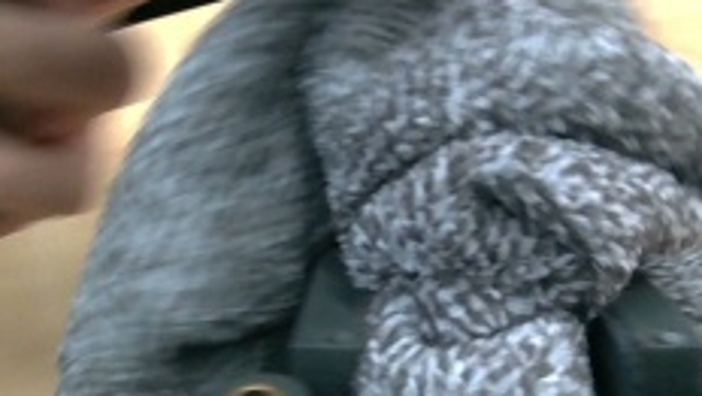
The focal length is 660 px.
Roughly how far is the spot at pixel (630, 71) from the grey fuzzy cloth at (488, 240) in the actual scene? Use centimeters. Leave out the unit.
2.6

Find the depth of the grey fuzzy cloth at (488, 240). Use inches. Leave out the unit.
2.9

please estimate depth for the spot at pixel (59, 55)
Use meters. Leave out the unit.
0.144

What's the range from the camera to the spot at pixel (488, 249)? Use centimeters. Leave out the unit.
7.5

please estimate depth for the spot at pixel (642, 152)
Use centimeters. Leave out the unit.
7.8

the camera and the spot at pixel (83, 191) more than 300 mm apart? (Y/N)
N

